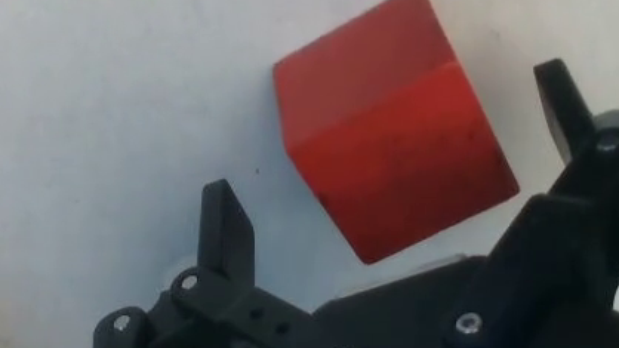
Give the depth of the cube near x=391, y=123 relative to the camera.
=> 23.2 centimeters
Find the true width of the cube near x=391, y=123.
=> 4.8 centimeters
